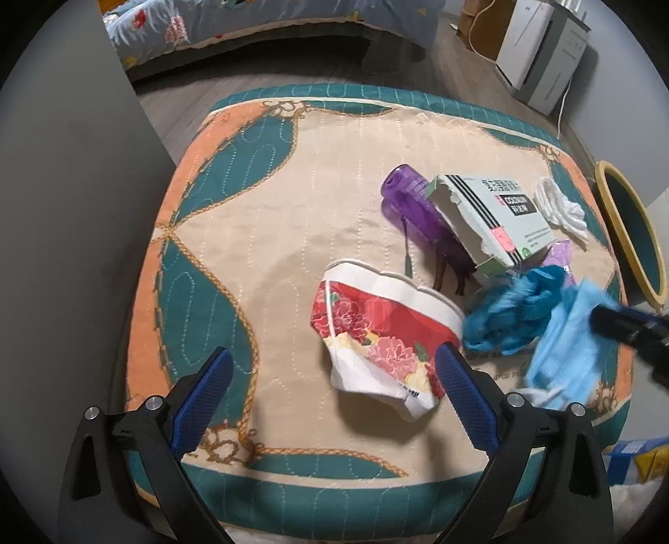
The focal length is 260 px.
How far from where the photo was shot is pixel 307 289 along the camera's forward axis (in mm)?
163

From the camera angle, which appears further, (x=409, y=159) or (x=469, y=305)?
(x=409, y=159)

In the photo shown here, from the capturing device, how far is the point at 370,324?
0.428 feet

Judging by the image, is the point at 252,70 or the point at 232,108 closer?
the point at 232,108

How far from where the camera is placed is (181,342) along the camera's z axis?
145 mm

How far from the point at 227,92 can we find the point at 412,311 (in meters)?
0.89

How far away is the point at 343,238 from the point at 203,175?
0.449ft

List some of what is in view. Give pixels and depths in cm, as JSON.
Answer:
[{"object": "quilted mat", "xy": [268, 218], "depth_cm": 18.1}, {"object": "crushed floral paper cup", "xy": [376, 331], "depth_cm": 12.9}]

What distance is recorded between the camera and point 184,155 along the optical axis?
204 millimetres

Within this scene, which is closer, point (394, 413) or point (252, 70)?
point (394, 413)

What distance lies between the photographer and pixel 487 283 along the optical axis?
0.501ft

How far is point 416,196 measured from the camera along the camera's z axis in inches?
6.31

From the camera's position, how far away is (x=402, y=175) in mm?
165

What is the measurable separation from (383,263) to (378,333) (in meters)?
0.06

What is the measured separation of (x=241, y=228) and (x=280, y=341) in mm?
86

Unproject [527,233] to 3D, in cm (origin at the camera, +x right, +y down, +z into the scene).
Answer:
(13.2, -2.9, 13.9)

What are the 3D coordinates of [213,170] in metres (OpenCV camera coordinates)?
(-0.107, -0.093, 0.195)

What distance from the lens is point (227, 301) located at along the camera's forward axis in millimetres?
157
